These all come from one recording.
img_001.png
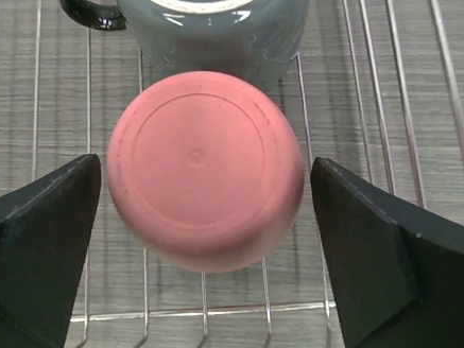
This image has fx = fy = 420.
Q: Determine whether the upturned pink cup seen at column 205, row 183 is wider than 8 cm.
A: nope
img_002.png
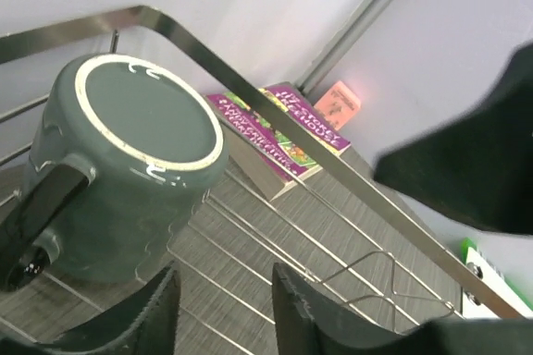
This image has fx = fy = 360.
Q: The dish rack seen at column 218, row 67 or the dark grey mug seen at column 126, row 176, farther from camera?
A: the dish rack
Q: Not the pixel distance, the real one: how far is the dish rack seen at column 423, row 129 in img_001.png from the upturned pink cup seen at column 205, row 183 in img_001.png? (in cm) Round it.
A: about 18 cm
